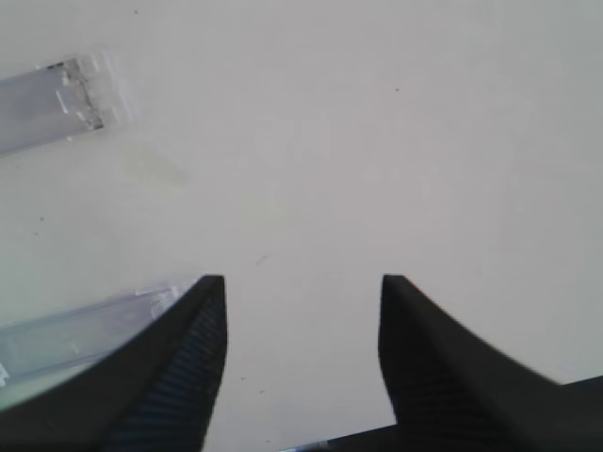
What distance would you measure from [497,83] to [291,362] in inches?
7.64

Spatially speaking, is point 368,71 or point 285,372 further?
point 285,372

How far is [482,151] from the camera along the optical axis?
0.246 metres

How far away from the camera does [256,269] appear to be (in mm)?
260

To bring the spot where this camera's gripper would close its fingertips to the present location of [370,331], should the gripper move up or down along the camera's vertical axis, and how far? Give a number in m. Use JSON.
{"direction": "down", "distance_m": 0.047}

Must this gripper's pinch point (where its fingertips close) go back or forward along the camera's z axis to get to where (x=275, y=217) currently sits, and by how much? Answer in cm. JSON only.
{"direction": "forward", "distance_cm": 12.9}

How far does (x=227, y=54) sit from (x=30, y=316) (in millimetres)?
183

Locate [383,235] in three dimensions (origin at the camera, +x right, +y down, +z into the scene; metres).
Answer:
(0.045, 0.014, 0.258)

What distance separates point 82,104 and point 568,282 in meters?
0.284

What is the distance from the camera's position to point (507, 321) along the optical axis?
0.913 ft

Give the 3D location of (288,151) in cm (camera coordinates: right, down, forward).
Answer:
(-0.8, -3.2, 24.1)

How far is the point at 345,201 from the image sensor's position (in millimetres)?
251

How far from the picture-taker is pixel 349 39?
0.226 metres

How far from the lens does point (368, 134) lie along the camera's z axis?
240mm

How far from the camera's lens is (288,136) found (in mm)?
238

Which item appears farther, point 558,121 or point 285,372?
point 285,372

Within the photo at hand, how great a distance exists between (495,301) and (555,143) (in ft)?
0.315

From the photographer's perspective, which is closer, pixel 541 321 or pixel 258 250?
pixel 258 250

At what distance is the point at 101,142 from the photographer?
23.5cm

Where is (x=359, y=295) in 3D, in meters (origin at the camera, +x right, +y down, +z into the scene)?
(0.032, 0.049, 0.268)

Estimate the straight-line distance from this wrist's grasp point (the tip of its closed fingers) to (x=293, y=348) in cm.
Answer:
16.5

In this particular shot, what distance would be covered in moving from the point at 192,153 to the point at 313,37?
0.084 m

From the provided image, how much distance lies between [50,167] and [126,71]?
6.4cm

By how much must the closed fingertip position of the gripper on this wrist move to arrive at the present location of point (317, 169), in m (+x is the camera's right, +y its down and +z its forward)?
(0.007, -0.048, 0.122)

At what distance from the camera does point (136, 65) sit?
22.4 cm
